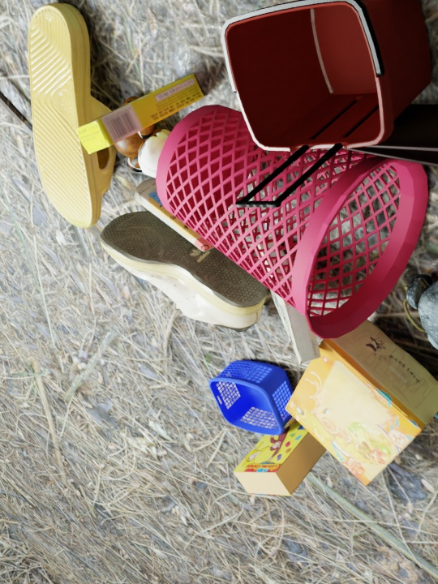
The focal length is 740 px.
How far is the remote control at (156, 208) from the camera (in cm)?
93.4
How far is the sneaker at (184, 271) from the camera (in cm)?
97.0
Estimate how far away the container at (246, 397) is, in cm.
104.7
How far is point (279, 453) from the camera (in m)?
0.999
